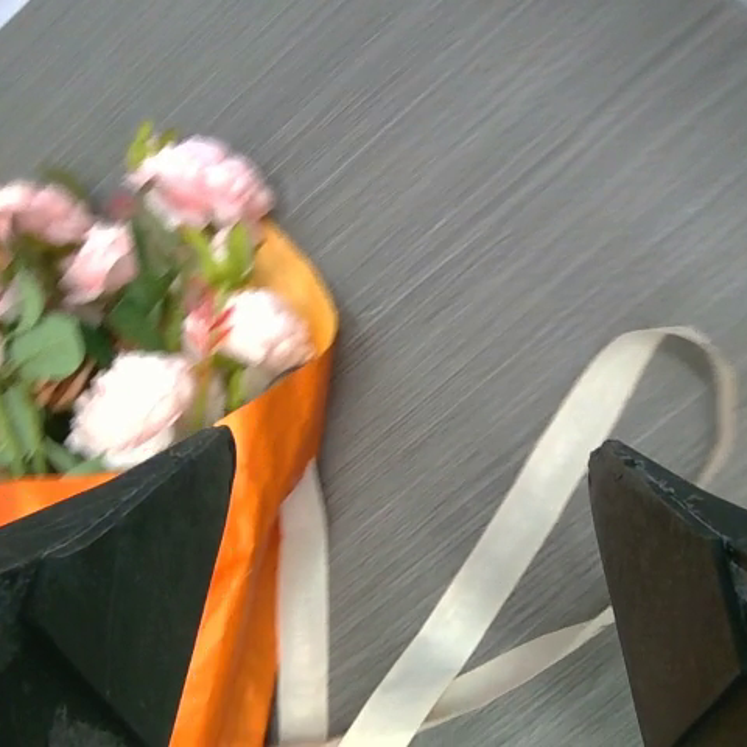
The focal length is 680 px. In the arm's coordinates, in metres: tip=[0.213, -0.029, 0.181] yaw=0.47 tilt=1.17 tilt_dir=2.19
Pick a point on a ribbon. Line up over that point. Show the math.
Ribbon: pixel (424, 696)
Spot straight below the gripper: (543, 505)
Offset right in the picture: about -0.057 m
Offset up in the picture: about -0.084 m
Picture right, in the arm's axes = (cos(yaw), sin(yaw)) = (cos(0.47), sin(0.47)) = (0.892, 0.453)
Picture up, in the arm's axes = (-sin(yaw), cos(yaw)) = (-0.453, 0.892)
Move = offset right * picture right + offset up * picture up = -0.057 * (0.892, 0.453) + (-0.084) * (-0.453, 0.892) = (-0.013, -0.101) m
Target = tip + move = (0.213, -0.029) + (-0.013, -0.101) = (0.200, -0.130) m
Length of the move = sqrt((-0.013)^2 + (-0.101)^2) = 0.102 m
Lined up already (within 0.02 m)? 0.102 >= 0.02, so no
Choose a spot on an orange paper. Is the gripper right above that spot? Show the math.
Orange paper: pixel (277, 424)
Spot straight below the gripper: (543, 505)
Offset right in the picture: about -0.100 m
Offset up in the picture: about 0.032 m
Picture right, in the arm's axes = (cos(yaw), sin(yaw)) = (cos(0.47), sin(0.47)) = (0.892, 0.453)
Picture up, in the arm's axes = (-sin(yaw), cos(yaw)) = (-0.453, 0.892)
Move = offset right * picture right + offset up * picture up = -0.100 * (0.892, 0.453) + 0.032 * (-0.453, 0.892) = (-0.104, -0.017) m
Target = tip + move = (0.213, -0.029) + (-0.104, -0.017) = (0.109, -0.046) m
Length of the move = sqrt((-0.104)^2 + (-0.017)^2) = 0.105 m
Lined up (within 0.02 m)? 0.105 >= 0.02, so no
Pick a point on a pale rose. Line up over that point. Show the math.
Pale rose: pixel (98, 268)
Spot straight below the gripper: (543, 505)
Offset right in the picture: about -0.208 m
Offset up in the picture: about 0.117 m
Picture right, in the arm's axes = (cos(yaw), sin(yaw)) = (cos(0.47), sin(0.47)) = (0.892, 0.453)
Picture up, in the arm's axes = (-sin(yaw), cos(yaw)) = (-0.453, 0.892)
Move = offset right * picture right + offset up * picture up = -0.208 * (0.892, 0.453) + 0.117 * (-0.453, 0.892) = (-0.239, 0.010) m
Target = tip + move = (0.213, -0.029) + (-0.239, 0.010) = (-0.026, -0.019) m
Length of the move = sqrt((-0.239)^2 + 0.010^2) = 0.239 m
Lined up already (within 0.02 m)? 0.239 >= 0.02, so no
